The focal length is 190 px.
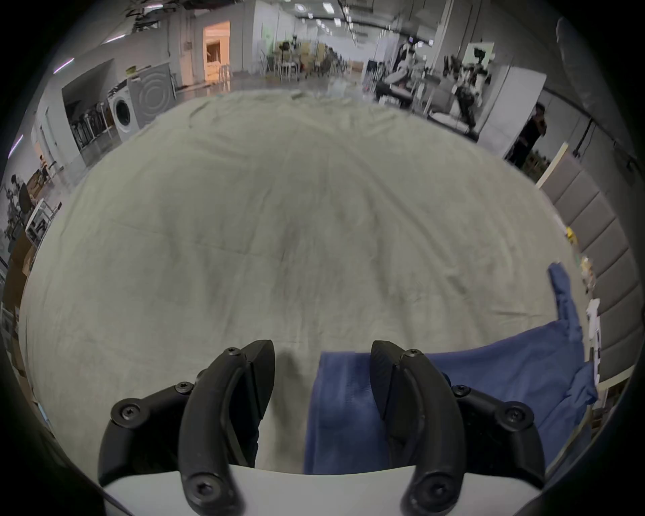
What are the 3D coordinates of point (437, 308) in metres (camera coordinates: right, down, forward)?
(0.122, 0.053, 0.175)

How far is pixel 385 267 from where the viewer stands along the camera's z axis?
0.194m

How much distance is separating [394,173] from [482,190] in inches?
11.43

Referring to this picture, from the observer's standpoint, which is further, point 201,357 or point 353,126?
point 353,126

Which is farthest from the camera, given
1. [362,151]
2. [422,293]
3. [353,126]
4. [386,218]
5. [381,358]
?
[353,126]

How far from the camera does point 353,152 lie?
0.323 m

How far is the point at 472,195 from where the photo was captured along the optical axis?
32.6 cm

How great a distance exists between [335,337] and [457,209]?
0.988 ft

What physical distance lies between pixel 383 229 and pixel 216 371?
0.214m

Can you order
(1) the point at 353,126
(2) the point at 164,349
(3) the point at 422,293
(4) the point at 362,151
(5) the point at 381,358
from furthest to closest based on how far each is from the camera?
(1) the point at 353,126
(4) the point at 362,151
(3) the point at 422,293
(2) the point at 164,349
(5) the point at 381,358

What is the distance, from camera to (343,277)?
183 mm

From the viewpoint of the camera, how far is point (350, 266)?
0.624ft

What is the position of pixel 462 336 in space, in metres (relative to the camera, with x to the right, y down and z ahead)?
(0.151, 0.085, 0.159)

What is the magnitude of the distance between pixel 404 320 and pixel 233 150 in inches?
14.62

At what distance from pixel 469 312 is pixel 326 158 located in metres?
0.311

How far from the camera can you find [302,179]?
0.257m

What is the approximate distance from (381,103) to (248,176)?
3.150 metres

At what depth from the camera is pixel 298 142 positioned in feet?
1.052

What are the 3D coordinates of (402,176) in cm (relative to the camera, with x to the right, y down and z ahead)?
(14.1, -14.5, 30.1)

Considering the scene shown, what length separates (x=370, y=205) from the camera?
243mm

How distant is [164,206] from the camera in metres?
0.206

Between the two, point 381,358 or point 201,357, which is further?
point 201,357

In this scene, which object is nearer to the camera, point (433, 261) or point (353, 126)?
point (433, 261)
